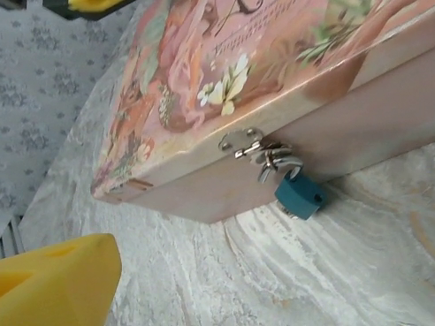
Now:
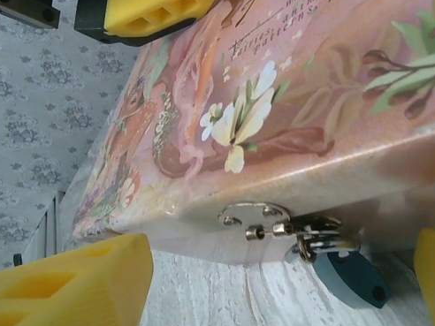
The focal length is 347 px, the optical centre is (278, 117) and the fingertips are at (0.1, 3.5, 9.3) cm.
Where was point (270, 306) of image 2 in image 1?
[246, 241]
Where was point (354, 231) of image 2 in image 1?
[299, 150]
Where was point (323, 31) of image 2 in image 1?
[273, 34]
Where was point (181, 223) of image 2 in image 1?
[193, 156]
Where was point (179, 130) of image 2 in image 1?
[180, 105]
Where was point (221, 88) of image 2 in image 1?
[210, 74]
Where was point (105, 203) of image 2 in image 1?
[123, 166]
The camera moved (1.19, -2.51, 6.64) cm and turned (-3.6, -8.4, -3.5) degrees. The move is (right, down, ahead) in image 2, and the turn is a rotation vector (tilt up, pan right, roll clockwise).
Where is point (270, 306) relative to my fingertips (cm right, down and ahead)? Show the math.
Same point in image 1: (246, 241)
Lens distortion: small
Corrected for the turn = (246, 241) rotated by (3.6, 8.4, 3.5) degrees = (290, 216)
Parallax in y = 216 - 306 = -90 px
Pixels from centre = 216 - 117 = 99 px
Depth = (focal length * move down - pixels from centre * move ahead) / parallax = (347 * (-2.51) - 99 * 6.64) / (-90) = (-870.97 - 657.36) / (-90) = -1528.33 / (-90) = 17.0 cm
Right of the camera = (x - centre x) * depth / focal length = (270 - 278) * 17.0 / 347 = -0.4 cm
Down from the camera = (y - centre y) * depth / focal length = (306 - 117) * 17.0 / 347 = 9.3 cm
Offset = (right, down, depth) - fingertips = (-0.4, 9.3, 17.0) - (0.1, 3.5, 9.3) = (-0.5, 5.8, 7.7) cm
Is that point where the fingertips would close? no
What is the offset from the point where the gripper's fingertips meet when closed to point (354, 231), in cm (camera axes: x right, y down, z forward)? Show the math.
Same point in image 1: (299, 150)
Lens distortion: small
Corrected for the turn = (299, 150) rotated by (3.6, 8.4, 3.5) degrees = (349, 131)
Parallax in y = 131 - 231 = -100 px
Pixels from centre = 131 - 117 = 14 px
Depth = (focal length * move down - pixels from centre * move ahead) / parallax = (347 * (-2.51) - 14 * 6.64) / (-100) = (-870.97 - 92.96) / (-100) = -963.93 / (-100) = 9.6 cm
Right of the camera = (x - centre x) * depth / focal length = (354 - 278) * 9.6 / 347 = 2.1 cm
Down from the camera = (y - centre y) * depth / focal length = (231 - 117) * 9.6 / 347 = 3.2 cm
Offset = (right, down, depth) - fingertips = (2.1, 3.2, 9.6) - (0.1, 3.5, 9.3) = (2.0, -0.3, 0.3) cm
Is that point where the fingertips would close? maybe
